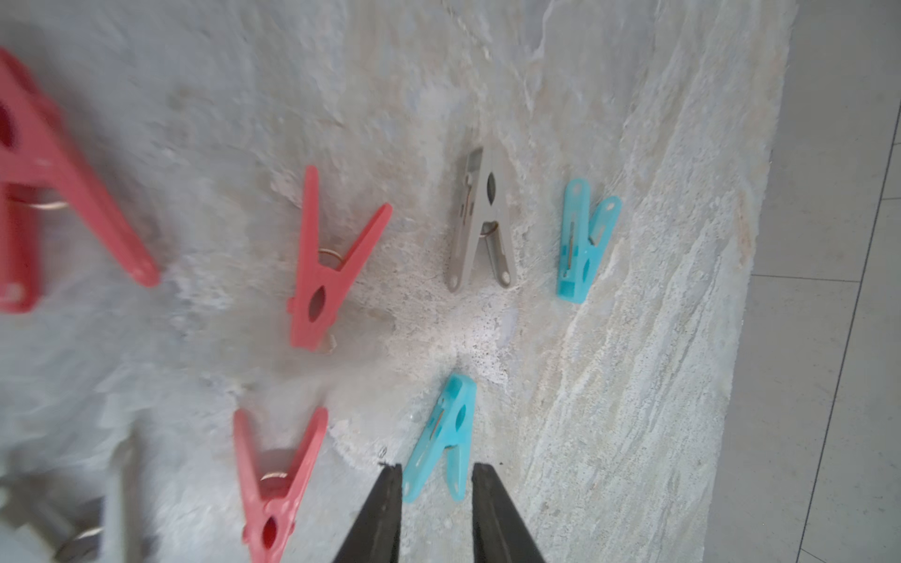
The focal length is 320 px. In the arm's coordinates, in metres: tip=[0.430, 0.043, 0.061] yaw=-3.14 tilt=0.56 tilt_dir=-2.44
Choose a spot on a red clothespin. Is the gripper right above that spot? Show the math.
Red clothespin: pixel (325, 280)
Where the gripper would land: (392, 411)
Offset right in the image ≈ -0.028 m
Offset up in the image ≈ 0.054 m
Image right, in the arm's axes = (cos(yaw), sin(yaw)) = (cos(-3.14), sin(-3.14)) = (-1.000, -0.002)
Image up, in the arm's axes = (-sin(yaw), cos(yaw)) = (0.002, -1.000)
Move = offset right × image right + offset up × image up = -0.028 × (-1.000, -0.002) + 0.054 × (0.002, -1.000) = (0.028, -0.054) m
Goal = tip + move = (0.430, 0.043) + (0.028, -0.054) = (0.458, -0.011) m
Length of the move = √(0.028² + (-0.054)²) = 0.061 m
Lined up (within 0.02 m)? 0.061 ≥ 0.02, so no
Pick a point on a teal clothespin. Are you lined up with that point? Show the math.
Teal clothespin: pixel (447, 429)
Where the gripper would land: (392, 411)
Offset right in the image ≈ 0.021 m
Offset up in the image ≈ -0.007 m
Image right, in the arm's axes = (cos(yaw), sin(yaw)) = (cos(-3.14), sin(-3.14)) = (-1.000, -0.002)
Image up, in the arm's axes = (-sin(yaw), cos(yaw)) = (0.002, -1.000)
Move = offset right × image right + offset up × image up = 0.021 × (-1.000, -0.002) + (-0.007) × (0.002, -1.000) = (-0.021, 0.007) m
Goal = tip + move = (0.430, 0.043) + (-0.021, 0.007) = (0.409, 0.050) m
Length of the move = √((-0.021)² + 0.007²) = 0.022 m
Lined up (within 0.02 m)? 0.022 ≥ 0.02, so no
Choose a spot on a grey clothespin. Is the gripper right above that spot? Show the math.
Grey clothespin: pixel (483, 218)
Where the gripper would land: (392, 411)
Offset right in the image ≈ 0.034 m
Offset up in the image ≈ 0.076 m
Image right, in the arm's axes = (cos(yaw), sin(yaw)) = (cos(-3.14), sin(-3.14)) = (-1.000, -0.002)
Image up, in the arm's axes = (-sin(yaw), cos(yaw)) = (0.002, -1.000)
Move = offset right × image right + offset up × image up = 0.034 × (-1.000, -0.002) + 0.076 × (0.002, -1.000) = (-0.034, -0.076) m
Goal = tip + move = (0.430, 0.043) + (-0.034, -0.076) = (0.396, -0.033) m
Length of the move = √((-0.034)² + (-0.076)²) = 0.083 m
Lined up (within 0.02 m)? 0.083 ≥ 0.02, so no
